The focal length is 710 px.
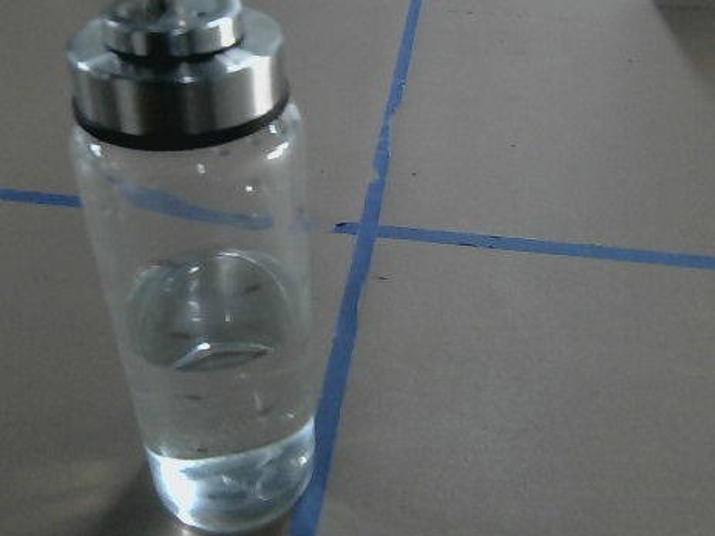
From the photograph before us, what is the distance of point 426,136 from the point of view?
1.500 feet

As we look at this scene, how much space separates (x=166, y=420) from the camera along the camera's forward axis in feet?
0.72

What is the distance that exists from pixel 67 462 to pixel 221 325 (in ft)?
0.39

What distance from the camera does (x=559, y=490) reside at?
26.8 centimetres

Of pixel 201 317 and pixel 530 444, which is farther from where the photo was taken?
pixel 530 444

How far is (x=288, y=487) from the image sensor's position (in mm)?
250

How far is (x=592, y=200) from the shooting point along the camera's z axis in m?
0.41

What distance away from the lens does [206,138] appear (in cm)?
16.6

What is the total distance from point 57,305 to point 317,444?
0.14 m

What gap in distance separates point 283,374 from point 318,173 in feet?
0.73

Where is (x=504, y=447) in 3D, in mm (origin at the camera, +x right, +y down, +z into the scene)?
(57, 69, 281)

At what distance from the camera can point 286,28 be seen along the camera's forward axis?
1.918 feet

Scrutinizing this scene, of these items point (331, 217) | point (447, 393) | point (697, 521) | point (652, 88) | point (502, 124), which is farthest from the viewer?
point (652, 88)

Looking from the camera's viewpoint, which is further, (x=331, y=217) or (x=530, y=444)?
(x=331, y=217)

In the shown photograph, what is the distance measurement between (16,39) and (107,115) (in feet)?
1.55

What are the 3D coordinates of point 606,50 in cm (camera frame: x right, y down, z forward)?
(19.9, -17.4, 56.6)

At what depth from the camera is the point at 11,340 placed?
316 millimetres

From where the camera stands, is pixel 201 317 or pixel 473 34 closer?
pixel 201 317

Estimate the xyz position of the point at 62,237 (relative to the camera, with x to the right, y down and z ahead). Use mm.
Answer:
(-154, -16, 371)

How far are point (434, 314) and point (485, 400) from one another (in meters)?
0.05

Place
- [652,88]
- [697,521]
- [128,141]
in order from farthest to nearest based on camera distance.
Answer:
[652,88], [697,521], [128,141]

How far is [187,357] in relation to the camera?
201mm

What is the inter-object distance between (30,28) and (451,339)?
1.504 feet
